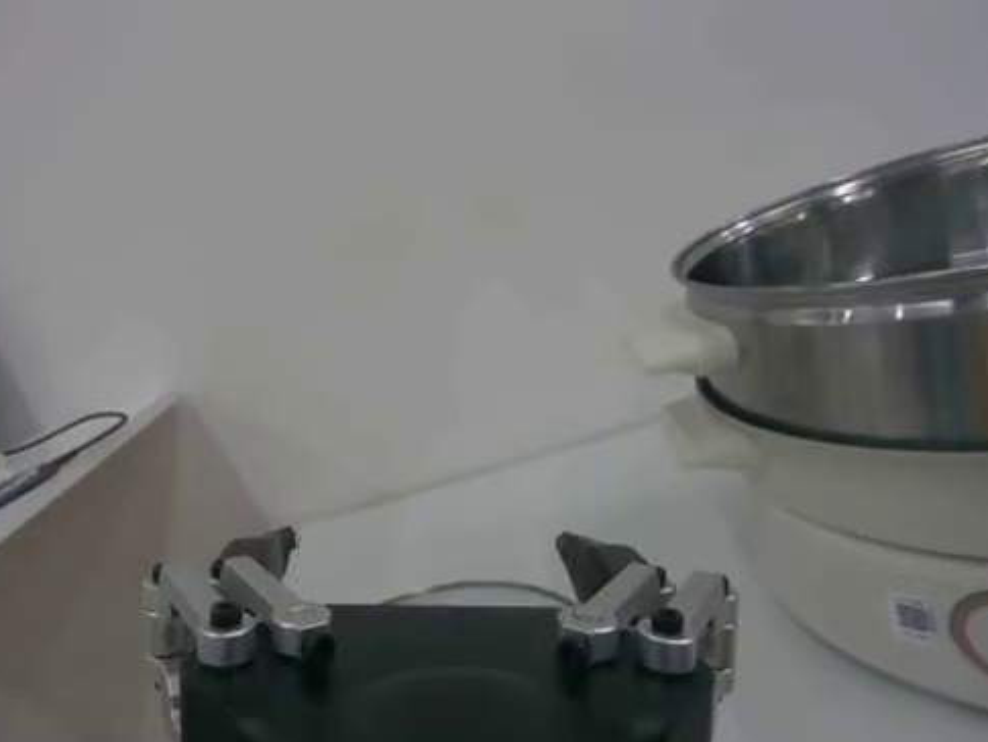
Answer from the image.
- I need the width of the handle located at (709, 443). No need to be exact.
- 4 cm
